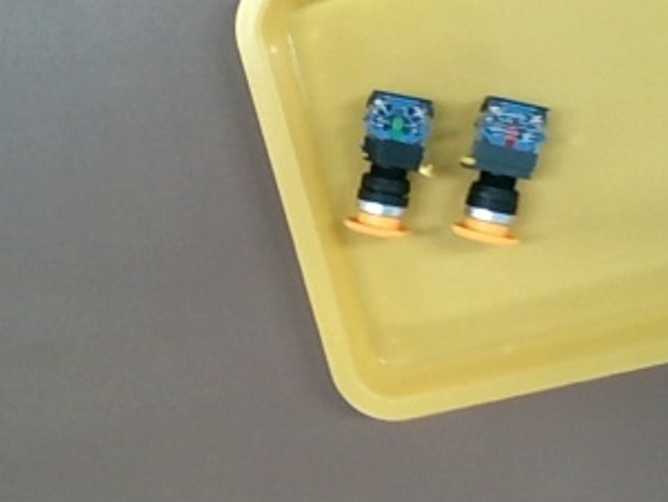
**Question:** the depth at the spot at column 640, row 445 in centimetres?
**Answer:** 52.2cm

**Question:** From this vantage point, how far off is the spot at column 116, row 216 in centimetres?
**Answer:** 51.8cm

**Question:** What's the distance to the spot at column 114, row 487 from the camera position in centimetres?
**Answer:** 55.9cm

